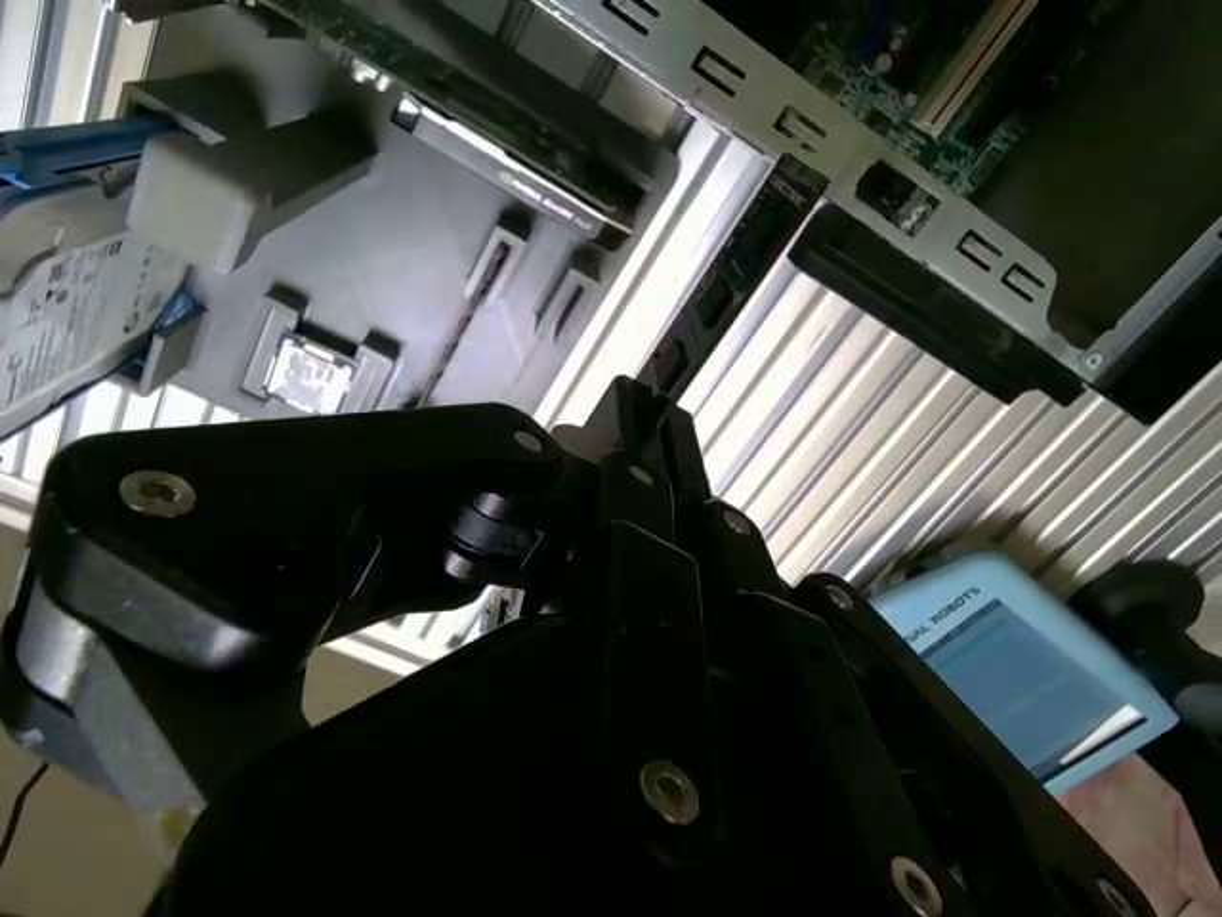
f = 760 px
### Set the gripper width for the square silver processor chip: how wide is it, in mm? Digits only.
36

### What depth would a depth sensor at the camera report for the square silver processor chip, in mm? Digits only.
358

